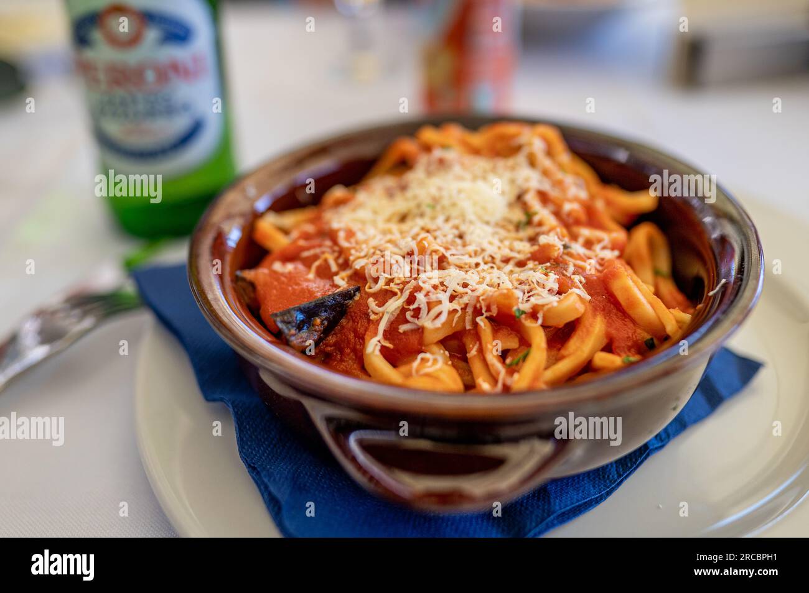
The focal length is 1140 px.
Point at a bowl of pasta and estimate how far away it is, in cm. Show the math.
Position in the image: (476, 298)
Endpoints: (201, 302), (759, 290)
Apparent size = √((759 − 201)² + (302 − 290)²) = 558 px
Real size ≈ 16.7 cm
Distance from the camera = focal length × real size / apparent size = 1140 × 16.7 / 558 = 34.1 cm
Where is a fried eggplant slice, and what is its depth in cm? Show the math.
Position in the image: (314, 318)
Endpoints: (283, 335), (358, 293)
Apparent size = √((358 − 283)² + (335 − 293)²) = 86 px
Real size ≈ 2.6 cm
Distance from the camera = focal length × real size / apparent size = 1140 × 2.6 / 86 = 34.5 cm
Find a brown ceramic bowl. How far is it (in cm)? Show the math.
Position in the image: (472, 423)
Endpoints: (225, 339), (747, 314)
Apparent size = √((747 − 225)² + (339 − 314)²) = 523 px
Real size ≈ 13.9 cm
Distance from the camera = focal length × real size / apparent size = 1140 × 13.9 / 523 = 30.3 cm
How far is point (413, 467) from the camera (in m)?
0.293
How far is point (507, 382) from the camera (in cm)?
31.6
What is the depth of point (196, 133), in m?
0.465
